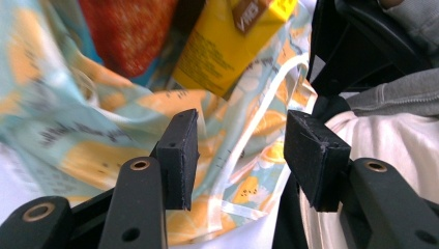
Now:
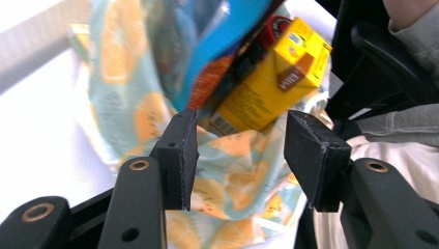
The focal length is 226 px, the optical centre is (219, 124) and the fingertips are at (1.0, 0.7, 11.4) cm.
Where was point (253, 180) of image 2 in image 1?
[211, 155]
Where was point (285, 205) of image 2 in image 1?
[262, 187]
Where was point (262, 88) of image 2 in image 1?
[217, 34]
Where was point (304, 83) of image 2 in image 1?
[268, 17]
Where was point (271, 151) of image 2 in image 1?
[230, 117]
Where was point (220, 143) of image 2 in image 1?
[153, 101]
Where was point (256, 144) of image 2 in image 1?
[216, 112]
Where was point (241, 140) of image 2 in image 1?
[186, 100]
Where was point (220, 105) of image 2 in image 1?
[174, 68]
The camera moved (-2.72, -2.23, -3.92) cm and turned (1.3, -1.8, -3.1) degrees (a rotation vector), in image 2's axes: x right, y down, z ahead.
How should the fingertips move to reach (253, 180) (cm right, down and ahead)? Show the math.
Same point in image 1: (211, 155)
Lens distortion: small
With the camera's turn undone = (211, 155) rotated by (-1.3, 1.8, 3.1) degrees = (216, 160)
Disparity in x = 216 − 253 = -37 px
Pixels from centre = 216 − 219 = -3 px
Depth = (focal length × move right − pixels from centre × move ahead) ÷ disparity = (226 × (-2.72) − (-3) × (-3.92)) ÷ (-37) = (-614.72 − 11.76) ÷ (-37) = -626.48 ÷ (-37) = 16.9 cm
Right of the camera = (x − centre x) × depth ÷ focal length = (253 − 219) × 16.9 ÷ 226 = 2.5 cm
Down from the camera = (y − centre y) × depth ÷ focal length = (180 − 124) × 16.9 ÷ 226 = 4.2 cm
Offset = (right, down, depth) − fingertips = (2.5, 4.2, 16.9) − (1.0, 0.7, 11.4) = (1.5, 3.5, 5.5) cm
Is that point where the fingertips would close? no
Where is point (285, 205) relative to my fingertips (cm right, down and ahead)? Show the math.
Same point in image 1: (262, 187)
Lens distortion: small
With the camera's turn undone = (262, 187) rotated by (-1.3, 1.8, 3.1) degrees = (266, 195)
Disparity in x = 266 − 285 = -19 px
Pixels from centre = 266 − 219 = 47 px
Depth = (focal length × move right − pixels from centre × move ahead) ÷ disparity = (226 × (-2.72) − 47 × (-3.92)) ÷ (-19) = (-614.72 − (-184.24)) ÷ (-19) = -430.48 ÷ (-19) = 22.7 cm
Right of the camera = (x − centre x) × depth ÷ focal length = (285 − 219) × 22.7 ÷ 226 = 6.6 cm
Down from the camera = (y − centre y) × depth ÷ focal length = (205 − 124) × 22.7 ÷ 226 = 8.1 cm
Offset = (right, down, depth) − fingertips = (6.6, 8.1, 22.7) − (1.0, 0.7, 11.4) = (5.6, 7.4, 11.3) cm
Is that point where the fingertips would close? no
